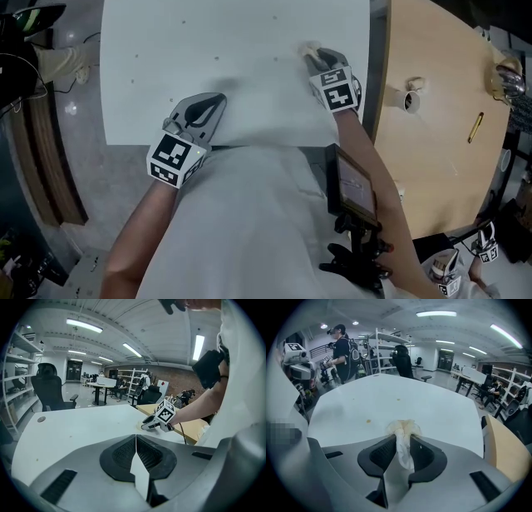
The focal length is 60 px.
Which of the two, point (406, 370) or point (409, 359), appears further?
point (406, 370)

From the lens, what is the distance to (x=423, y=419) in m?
0.146

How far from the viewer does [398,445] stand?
94mm

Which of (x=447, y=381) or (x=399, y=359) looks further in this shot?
(x=447, y=381)

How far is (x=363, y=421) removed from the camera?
5.71 inches

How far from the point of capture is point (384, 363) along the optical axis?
113.90 inches

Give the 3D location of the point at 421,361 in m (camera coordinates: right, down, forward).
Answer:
(2.126, -4.293, 5.203)

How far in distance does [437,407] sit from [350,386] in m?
0.512

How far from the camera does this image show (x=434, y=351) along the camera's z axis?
13.202 feet

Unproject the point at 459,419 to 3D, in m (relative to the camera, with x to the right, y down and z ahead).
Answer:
(0.170, 0.040, 0.133)

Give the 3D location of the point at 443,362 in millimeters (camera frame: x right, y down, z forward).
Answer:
(4224, -4119, 4565)

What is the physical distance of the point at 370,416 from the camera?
0.159 meters

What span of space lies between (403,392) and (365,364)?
12.846ft

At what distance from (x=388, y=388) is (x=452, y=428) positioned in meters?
0.282

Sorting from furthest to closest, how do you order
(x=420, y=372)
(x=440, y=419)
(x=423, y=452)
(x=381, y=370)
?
(x=420, y=372) > (x=381, y=370) > (x=440, y=419) > (x=423, y=452)

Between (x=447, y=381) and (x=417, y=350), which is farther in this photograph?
(x=417, y=350)

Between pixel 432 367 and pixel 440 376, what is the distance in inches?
73.02

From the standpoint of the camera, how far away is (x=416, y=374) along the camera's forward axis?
3.918 meters

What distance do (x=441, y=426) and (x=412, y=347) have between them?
745.8 centimetres

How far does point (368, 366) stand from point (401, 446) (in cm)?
388.1

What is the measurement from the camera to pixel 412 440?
91 mm

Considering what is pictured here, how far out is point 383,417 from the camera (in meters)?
0.154

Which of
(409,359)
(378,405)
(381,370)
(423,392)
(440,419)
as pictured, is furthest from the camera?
(381,370)
